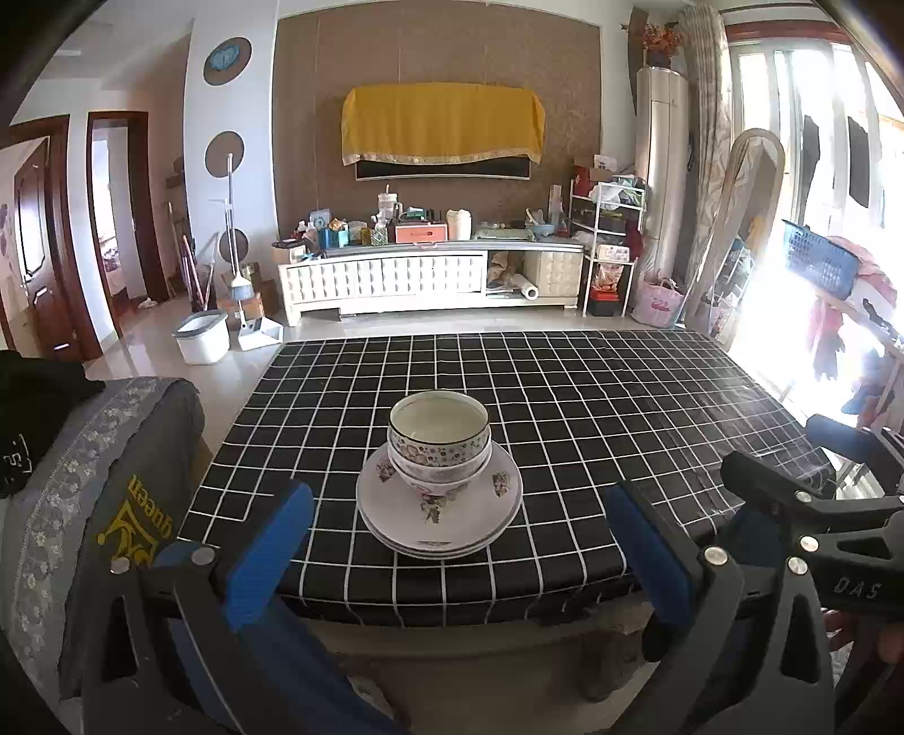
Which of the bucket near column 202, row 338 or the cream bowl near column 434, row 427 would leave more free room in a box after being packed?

the cream bowl

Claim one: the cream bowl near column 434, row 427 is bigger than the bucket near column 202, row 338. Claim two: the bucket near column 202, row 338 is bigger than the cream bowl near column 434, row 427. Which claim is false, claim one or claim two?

claim one

